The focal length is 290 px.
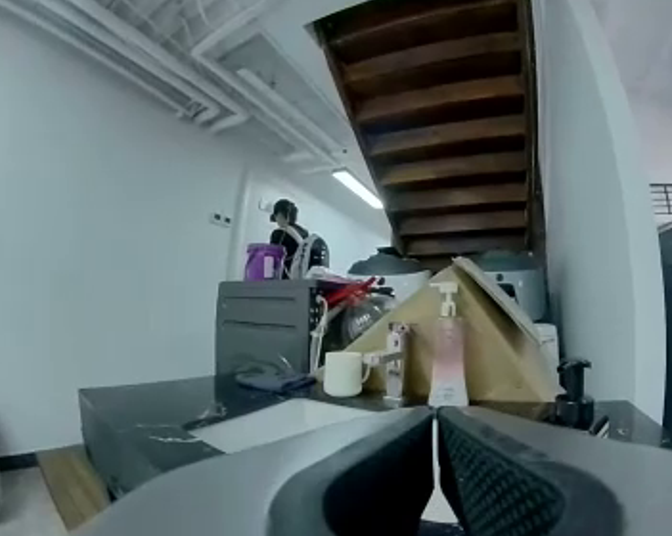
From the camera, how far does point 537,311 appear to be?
127.7 centimetres

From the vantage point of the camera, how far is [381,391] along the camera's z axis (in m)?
0.647

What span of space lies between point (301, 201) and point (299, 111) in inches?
50.48

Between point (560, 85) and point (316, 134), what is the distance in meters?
2.012

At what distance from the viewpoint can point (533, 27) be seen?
49.07 inches

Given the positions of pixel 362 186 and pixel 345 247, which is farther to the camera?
pixel 345 247

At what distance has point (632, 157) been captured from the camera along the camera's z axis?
1.724 feet

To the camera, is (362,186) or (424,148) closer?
(424,148)

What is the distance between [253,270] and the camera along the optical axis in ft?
4.082

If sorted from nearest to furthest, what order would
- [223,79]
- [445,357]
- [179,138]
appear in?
[445,357]
[223,79]
[179,138]

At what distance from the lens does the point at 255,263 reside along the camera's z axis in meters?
1.244

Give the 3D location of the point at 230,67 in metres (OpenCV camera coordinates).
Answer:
(-0.855, -1.432, 1.964)

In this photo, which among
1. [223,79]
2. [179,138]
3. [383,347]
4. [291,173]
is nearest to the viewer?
[383,347]

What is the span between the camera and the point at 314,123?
2.459 meters

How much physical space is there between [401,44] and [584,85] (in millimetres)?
1213

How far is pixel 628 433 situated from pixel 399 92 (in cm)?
213.4

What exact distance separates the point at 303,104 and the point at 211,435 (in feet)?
8.670

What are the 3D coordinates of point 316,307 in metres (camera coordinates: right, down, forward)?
(-0.065, 0.129, 0.981)

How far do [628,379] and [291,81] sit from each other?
2.764 meters

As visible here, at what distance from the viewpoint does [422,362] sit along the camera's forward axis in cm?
61.0

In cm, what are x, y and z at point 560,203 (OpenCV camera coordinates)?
(139.3, -43.1, 144.5)

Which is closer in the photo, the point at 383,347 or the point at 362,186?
the point at 383,347

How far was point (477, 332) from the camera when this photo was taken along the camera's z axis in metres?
0.541
